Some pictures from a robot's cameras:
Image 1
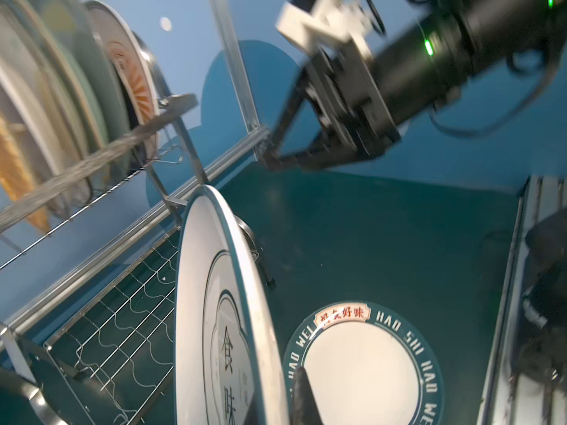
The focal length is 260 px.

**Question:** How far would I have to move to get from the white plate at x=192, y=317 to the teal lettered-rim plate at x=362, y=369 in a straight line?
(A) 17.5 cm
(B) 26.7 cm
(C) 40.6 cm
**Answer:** (B)

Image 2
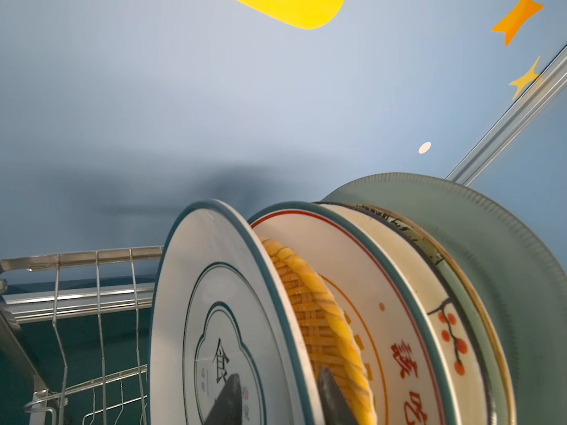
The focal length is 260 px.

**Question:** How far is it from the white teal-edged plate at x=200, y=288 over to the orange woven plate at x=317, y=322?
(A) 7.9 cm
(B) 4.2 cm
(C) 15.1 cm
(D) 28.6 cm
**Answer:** (A)

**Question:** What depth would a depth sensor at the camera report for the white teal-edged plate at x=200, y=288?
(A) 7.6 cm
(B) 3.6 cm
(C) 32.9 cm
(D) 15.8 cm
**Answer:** (D)

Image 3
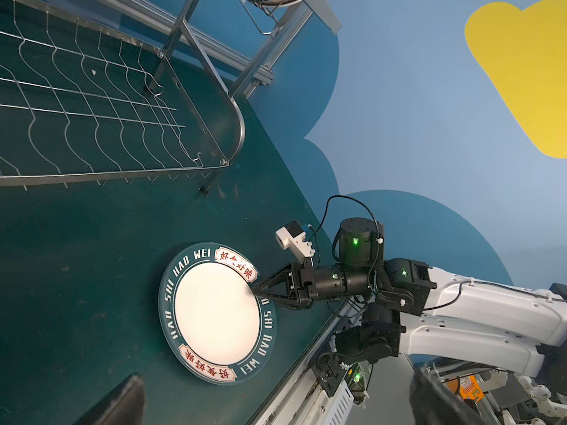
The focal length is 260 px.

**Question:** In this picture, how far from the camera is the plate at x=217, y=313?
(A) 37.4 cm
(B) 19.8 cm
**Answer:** (A)

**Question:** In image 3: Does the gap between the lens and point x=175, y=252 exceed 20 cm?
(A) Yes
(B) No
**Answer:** (A)

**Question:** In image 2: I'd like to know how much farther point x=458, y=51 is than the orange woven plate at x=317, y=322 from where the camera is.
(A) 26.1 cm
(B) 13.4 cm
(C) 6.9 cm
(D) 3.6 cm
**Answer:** (A)

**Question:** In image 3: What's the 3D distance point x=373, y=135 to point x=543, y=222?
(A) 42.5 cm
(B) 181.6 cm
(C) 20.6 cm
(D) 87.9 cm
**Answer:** (A)

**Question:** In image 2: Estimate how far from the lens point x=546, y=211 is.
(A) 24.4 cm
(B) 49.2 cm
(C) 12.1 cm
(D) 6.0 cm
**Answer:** (B)

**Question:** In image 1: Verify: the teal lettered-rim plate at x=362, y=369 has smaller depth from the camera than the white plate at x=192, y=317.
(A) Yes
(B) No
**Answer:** (B)

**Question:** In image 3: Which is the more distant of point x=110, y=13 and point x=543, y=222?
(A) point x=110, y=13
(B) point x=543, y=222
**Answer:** (B)

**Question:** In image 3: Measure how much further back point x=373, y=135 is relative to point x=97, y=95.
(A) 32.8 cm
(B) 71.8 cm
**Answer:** (A)

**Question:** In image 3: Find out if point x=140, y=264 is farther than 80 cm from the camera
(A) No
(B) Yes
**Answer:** (A)

